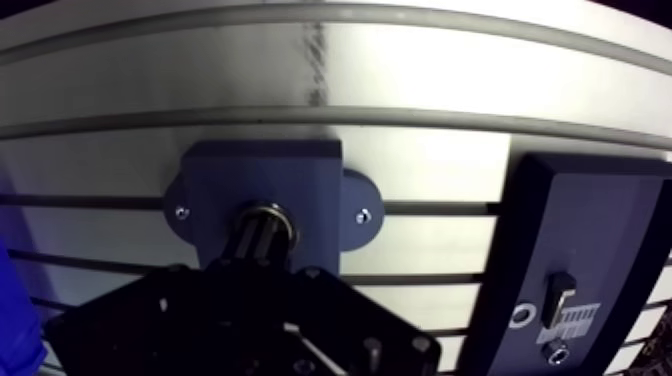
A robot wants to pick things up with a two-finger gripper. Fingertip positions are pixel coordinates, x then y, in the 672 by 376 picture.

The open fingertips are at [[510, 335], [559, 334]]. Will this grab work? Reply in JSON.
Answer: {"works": false, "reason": "misses"}

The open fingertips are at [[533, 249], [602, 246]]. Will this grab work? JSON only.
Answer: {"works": false, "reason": "misses"}

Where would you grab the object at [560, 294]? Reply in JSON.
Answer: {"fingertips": [[531, 303], [573, 296]]}

